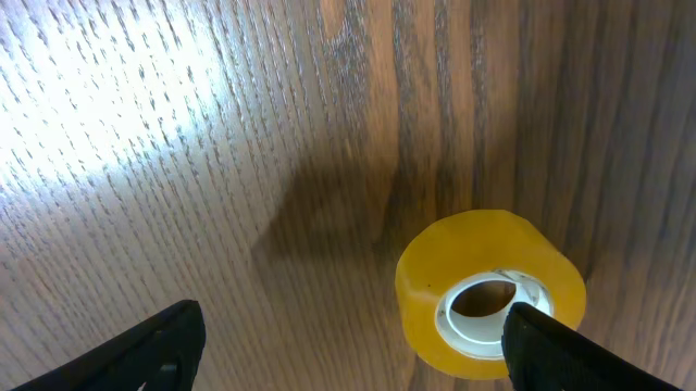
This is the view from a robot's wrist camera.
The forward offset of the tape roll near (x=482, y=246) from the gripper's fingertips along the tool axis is 1.4cm.
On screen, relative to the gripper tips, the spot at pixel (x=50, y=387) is lower.
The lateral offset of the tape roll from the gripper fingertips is 3.9cm right.
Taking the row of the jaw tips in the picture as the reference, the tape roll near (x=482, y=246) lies above it.
